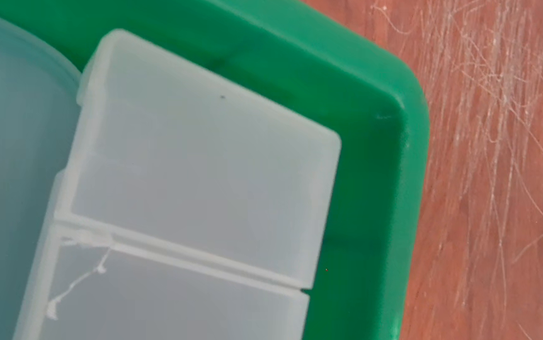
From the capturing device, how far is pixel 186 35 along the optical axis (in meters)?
0.113

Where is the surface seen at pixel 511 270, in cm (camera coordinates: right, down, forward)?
(14.9, 6.3, 31.5)

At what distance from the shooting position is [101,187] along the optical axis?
0.305 ft

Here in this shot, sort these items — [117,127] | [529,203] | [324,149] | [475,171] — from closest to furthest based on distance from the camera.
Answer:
1. [117,127]
2. [324,149]
3. [475,171]
4. [529,203]

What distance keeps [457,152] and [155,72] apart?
22.2cm

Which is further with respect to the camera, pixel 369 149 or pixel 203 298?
pixel 369 149

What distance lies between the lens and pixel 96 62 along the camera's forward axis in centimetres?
9.6

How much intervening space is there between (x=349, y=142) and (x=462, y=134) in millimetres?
159

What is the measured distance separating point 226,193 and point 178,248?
0.064 feet

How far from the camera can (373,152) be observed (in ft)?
0.483

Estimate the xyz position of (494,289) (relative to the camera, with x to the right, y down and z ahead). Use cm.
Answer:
(13.4, 7.2, 30.0)

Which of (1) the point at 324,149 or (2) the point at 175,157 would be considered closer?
(2) the point at 175,157

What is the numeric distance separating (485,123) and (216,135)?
0.775ft

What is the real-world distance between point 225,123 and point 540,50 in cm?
31.0

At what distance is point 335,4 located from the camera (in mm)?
223

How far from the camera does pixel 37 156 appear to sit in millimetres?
106

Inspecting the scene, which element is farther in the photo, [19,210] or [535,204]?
[535,204]

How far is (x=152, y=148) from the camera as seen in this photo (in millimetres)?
102

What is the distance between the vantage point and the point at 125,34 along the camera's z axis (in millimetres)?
99

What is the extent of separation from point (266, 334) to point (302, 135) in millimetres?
54

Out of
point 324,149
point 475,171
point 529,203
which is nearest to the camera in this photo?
point 324,149

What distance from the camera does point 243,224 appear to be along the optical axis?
117mm

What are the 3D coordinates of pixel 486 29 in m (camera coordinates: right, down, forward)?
(0.126, -0.079, 0.310)
